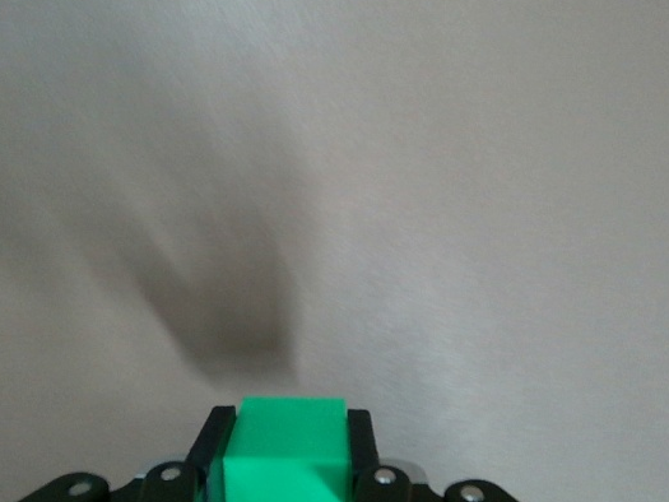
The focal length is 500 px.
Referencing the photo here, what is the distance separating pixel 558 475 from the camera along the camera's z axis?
0.23 meters

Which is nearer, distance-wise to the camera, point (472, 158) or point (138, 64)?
point (138, 64)

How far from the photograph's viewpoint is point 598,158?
7.72 inches

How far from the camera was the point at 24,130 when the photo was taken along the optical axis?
0.17 metres

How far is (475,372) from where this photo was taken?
214mm

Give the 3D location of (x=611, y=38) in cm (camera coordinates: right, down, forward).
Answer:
(10.2, -7.8, 18.7)

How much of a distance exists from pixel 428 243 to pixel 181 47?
114mm

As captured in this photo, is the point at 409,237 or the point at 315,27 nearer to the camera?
the point at 315,27

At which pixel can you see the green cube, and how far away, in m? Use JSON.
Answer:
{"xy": [287, 491], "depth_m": 0.121}

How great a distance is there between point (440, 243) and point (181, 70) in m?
0.11

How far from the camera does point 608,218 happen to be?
0.667 feet

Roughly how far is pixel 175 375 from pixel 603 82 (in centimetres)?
19.9

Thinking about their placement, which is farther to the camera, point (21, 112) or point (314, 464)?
point (21, 112)

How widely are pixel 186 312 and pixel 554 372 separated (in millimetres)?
161

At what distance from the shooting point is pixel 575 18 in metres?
0.18

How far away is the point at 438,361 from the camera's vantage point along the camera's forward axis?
8.25 inches

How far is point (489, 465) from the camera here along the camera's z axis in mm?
227

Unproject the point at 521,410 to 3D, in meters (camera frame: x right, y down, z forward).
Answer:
(0.085, 0.073, 0.222)
